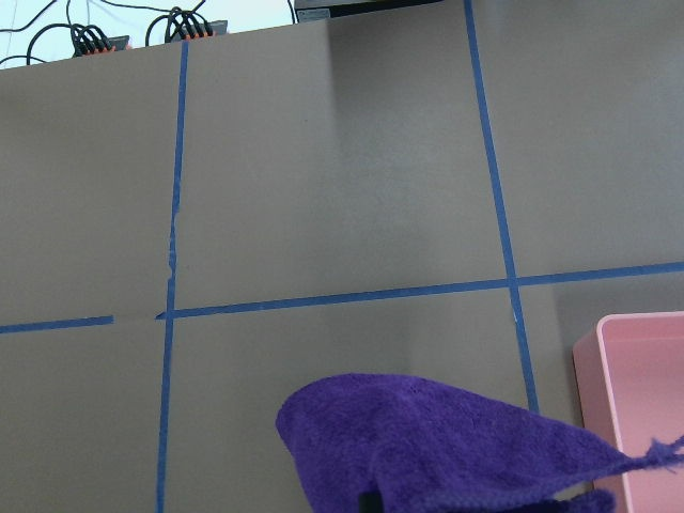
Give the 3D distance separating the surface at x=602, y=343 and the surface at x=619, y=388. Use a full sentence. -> In the real scene, the surface at x=602, y=343 and the surface at x=619, y=388 are separated by 4.5 inches, point to point.
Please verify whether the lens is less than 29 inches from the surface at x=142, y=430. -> Yes
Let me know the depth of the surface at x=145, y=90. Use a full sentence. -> The range from the camera to the surface at x=145, y=90 is 27.8 inches.
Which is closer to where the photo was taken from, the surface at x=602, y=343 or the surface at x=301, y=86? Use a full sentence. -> In the comparison between the surface at x=602, y=343 and the surface at x=301, y=86, the closer to the camera is the surface at x=602, y=343.
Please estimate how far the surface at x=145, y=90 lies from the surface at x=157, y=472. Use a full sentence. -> A string stretched from the surface at x=145, y=90 to the surface at x=157, y=472 would measure 20.0 inches.
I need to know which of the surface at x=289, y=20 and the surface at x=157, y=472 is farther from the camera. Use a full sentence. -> When the surface at x=289, y=20 and the surface at x=157, y=472 are compared by camera distance, the farther is the surface at x=289, y=20.
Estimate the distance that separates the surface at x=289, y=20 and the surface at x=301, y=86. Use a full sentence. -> The estimated distance from the surface at x=301, y=86 to the surface at x=289, y=20 is 8.8 inches.
